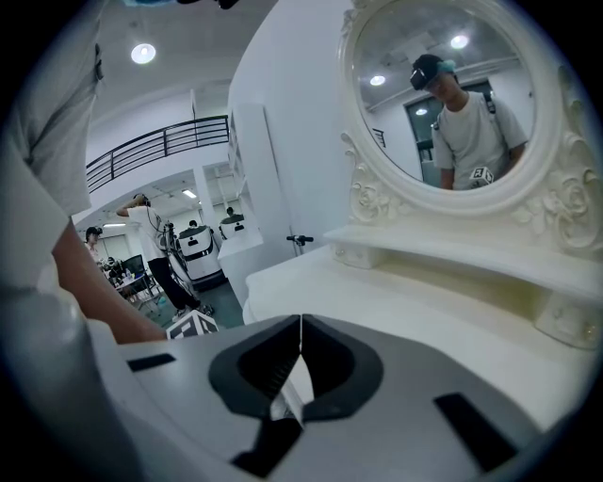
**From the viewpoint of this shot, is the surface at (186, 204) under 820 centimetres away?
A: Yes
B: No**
A

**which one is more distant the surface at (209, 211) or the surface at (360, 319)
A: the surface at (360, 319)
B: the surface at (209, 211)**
B

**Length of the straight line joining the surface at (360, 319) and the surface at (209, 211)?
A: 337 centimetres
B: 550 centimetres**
A

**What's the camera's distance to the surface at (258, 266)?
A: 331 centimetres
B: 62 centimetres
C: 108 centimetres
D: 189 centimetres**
C

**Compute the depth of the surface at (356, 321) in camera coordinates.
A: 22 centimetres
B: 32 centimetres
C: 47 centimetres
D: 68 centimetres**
A

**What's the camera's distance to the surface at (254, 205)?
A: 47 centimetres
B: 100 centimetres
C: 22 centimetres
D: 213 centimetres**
B

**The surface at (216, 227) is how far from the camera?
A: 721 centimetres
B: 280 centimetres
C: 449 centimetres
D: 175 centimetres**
B

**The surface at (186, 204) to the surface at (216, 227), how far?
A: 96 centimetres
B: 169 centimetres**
B

